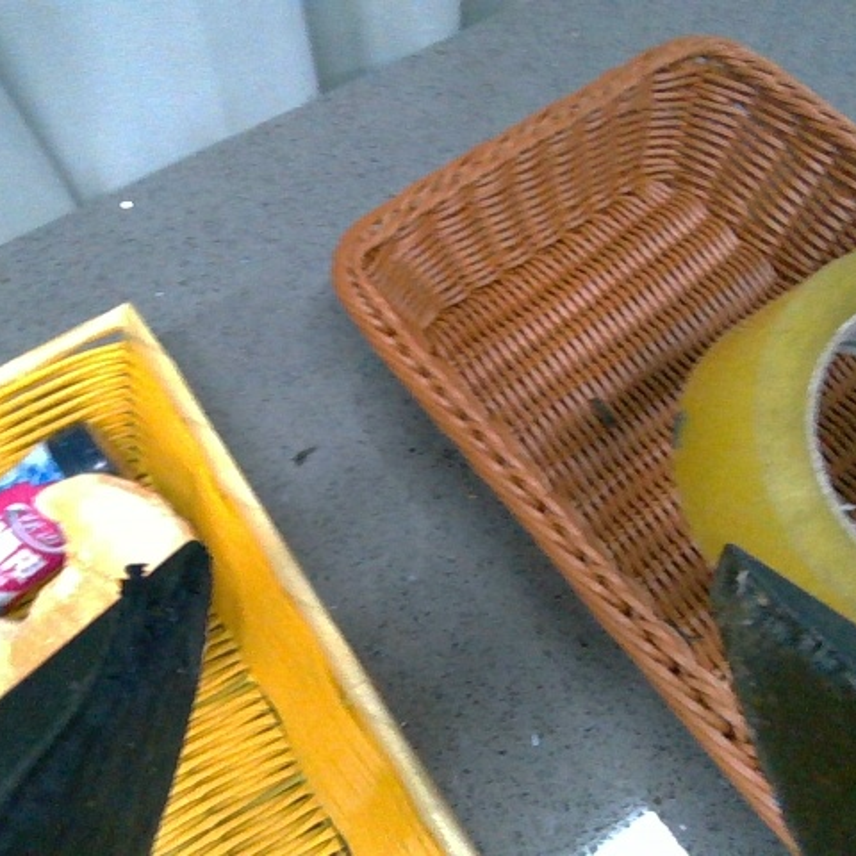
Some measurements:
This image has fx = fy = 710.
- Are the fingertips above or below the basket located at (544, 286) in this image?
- below
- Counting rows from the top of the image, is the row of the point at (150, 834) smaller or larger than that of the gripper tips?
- larger
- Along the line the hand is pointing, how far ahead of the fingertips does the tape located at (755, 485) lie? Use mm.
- 100mm
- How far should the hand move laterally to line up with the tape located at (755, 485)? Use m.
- 0.101m to the right
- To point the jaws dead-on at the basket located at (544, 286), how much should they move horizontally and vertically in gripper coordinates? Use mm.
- 70mm to the right / 46mm down
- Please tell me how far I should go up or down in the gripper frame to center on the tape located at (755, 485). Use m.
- 0.052m down
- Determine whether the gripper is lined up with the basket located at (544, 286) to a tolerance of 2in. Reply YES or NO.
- NO
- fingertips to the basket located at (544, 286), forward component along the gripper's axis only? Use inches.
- 10.7in
